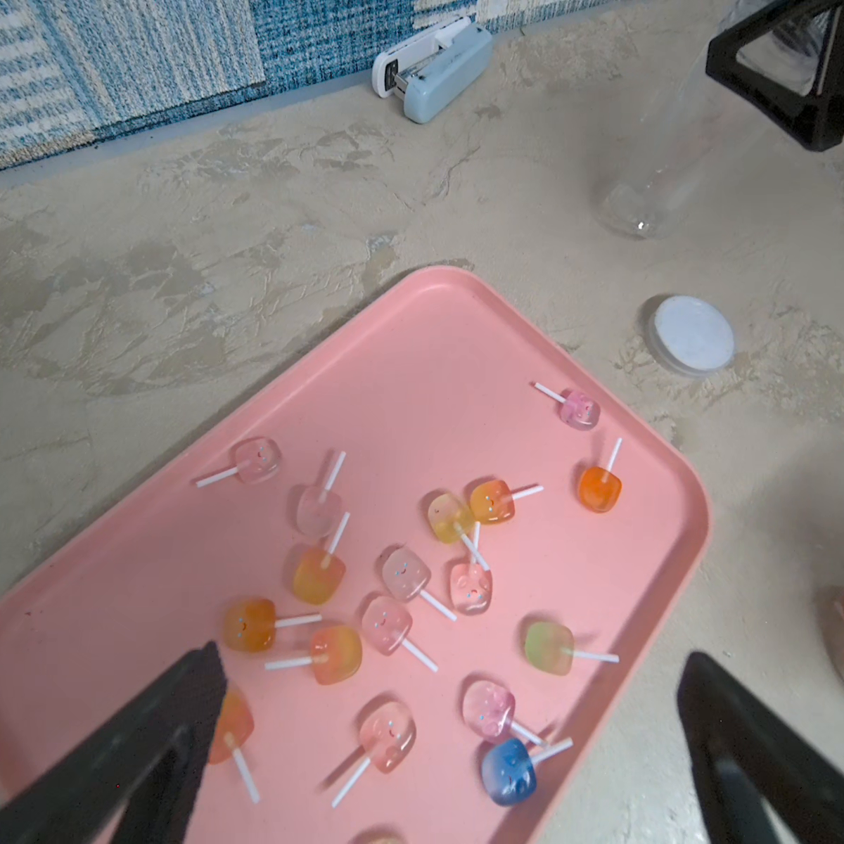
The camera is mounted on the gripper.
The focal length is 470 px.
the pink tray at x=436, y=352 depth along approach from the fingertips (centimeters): 20
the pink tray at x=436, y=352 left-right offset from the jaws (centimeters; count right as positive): -1
